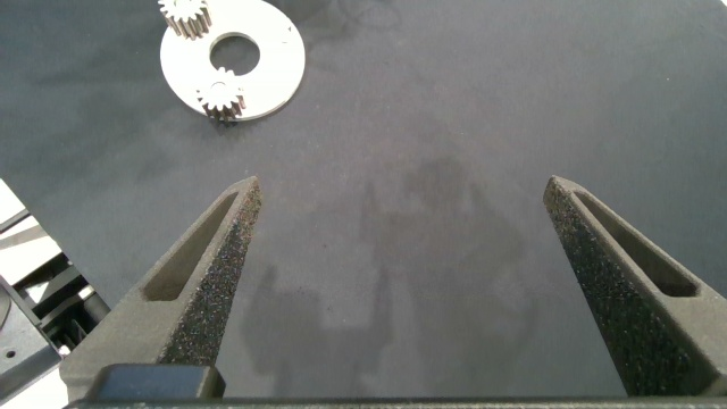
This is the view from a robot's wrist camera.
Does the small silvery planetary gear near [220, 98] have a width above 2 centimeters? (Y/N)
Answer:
Y
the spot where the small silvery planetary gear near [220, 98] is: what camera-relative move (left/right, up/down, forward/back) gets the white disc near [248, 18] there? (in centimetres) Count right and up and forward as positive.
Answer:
-1, -9, -3
